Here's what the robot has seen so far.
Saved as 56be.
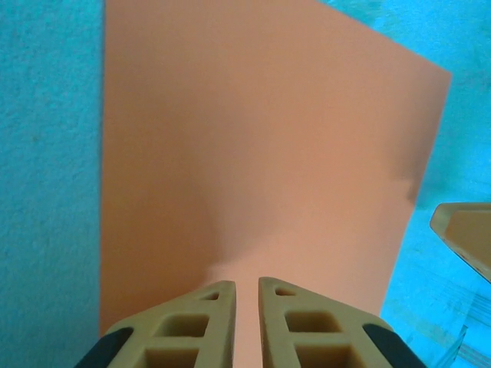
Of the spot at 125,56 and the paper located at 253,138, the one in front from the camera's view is the spot at 125,56.
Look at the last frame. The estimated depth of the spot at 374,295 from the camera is 21 centimetres.
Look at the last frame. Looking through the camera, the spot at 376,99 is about 13 centimetres away.
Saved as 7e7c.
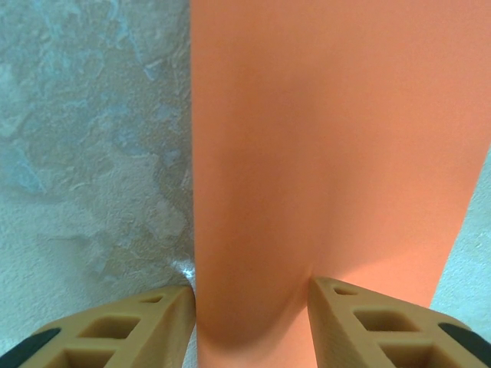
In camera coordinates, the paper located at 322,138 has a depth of 8 centimetres.
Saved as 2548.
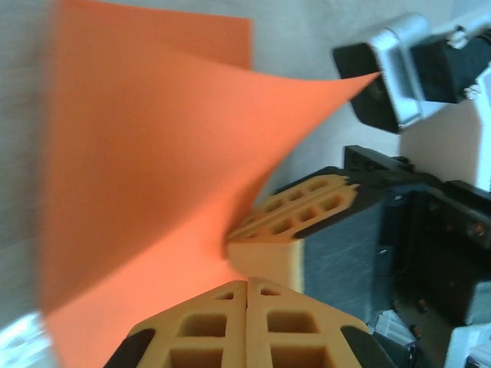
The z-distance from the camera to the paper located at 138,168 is 10 centimetres.
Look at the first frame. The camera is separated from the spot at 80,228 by 7 centimetres.
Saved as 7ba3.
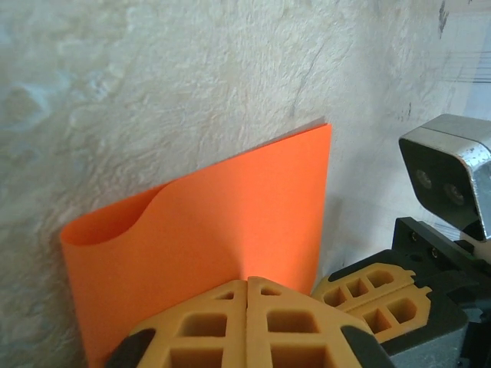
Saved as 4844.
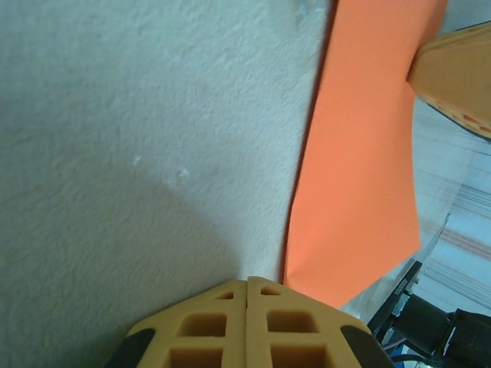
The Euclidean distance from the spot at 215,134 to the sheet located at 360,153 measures 8 centimetres.
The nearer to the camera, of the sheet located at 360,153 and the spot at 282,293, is the spot at 282,293.
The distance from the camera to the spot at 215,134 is 6 centimetres.
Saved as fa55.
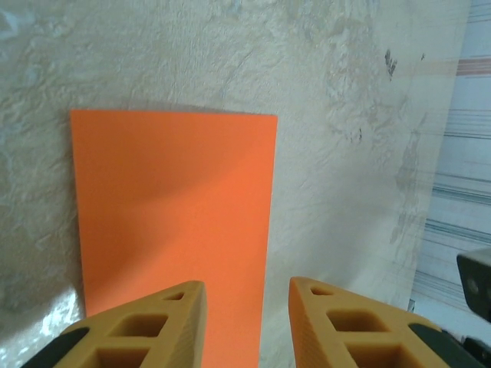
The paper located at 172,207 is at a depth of 11 centimetres.
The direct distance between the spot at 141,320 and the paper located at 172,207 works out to 5 centimetres.
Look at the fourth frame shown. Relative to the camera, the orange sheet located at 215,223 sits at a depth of 8 centimetres.
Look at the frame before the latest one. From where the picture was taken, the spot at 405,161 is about 17 centimetres away.
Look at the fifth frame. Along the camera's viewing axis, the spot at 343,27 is 8 centimetres out.
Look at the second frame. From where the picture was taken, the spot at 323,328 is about 8 centimetres away.
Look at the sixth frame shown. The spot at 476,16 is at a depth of 49 centimetres.
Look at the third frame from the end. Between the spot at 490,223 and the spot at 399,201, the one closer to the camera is the spot at 490,223.
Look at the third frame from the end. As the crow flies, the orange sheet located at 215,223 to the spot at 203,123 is 3 centimetres.
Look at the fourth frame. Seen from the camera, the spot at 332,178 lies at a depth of 13 centimetres.
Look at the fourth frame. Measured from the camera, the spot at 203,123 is 7 centimetres away.
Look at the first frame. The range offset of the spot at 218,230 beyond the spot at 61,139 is 3 centimetres.
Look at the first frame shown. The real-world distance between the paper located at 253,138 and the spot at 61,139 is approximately 5 centimetres.
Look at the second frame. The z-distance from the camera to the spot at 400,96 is 8 centimetres.
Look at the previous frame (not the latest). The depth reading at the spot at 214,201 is 7 centimetres.
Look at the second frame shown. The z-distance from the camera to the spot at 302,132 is 7 centimetres.
